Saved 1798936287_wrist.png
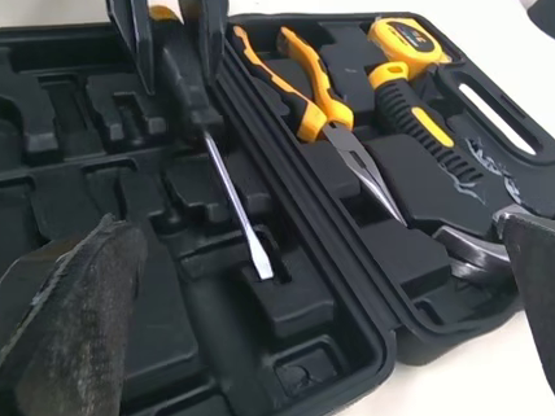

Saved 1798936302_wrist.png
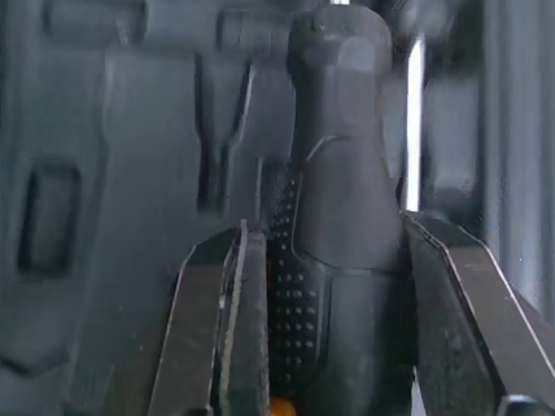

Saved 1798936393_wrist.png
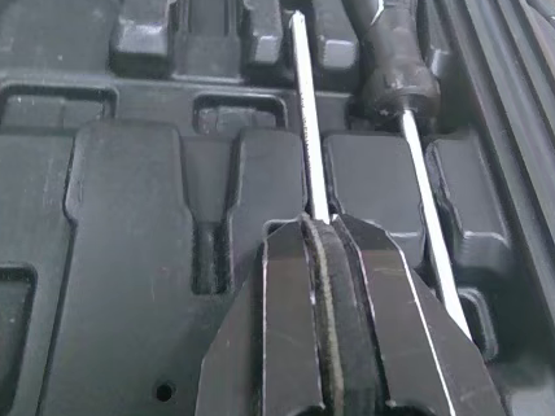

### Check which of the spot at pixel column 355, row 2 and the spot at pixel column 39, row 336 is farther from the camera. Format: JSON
{"estimate": "spot at pixel column 355, row 2"}

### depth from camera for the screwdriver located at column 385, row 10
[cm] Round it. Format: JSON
{"estimate_cm": 14}

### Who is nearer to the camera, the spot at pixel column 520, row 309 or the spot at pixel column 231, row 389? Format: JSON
{"estimate": "spot at pixel column 231, row 389"}

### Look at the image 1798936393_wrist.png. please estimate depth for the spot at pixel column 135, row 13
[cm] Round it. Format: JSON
{"estimate_cm": 13}

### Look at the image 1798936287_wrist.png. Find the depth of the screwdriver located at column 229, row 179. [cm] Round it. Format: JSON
{"estimate_cm": 24}

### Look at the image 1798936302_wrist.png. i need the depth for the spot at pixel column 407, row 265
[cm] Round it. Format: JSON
{"estimate_cm": 9}

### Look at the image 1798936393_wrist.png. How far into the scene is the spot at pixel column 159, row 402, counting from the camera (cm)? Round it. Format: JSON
{"estimate_cm": 9}

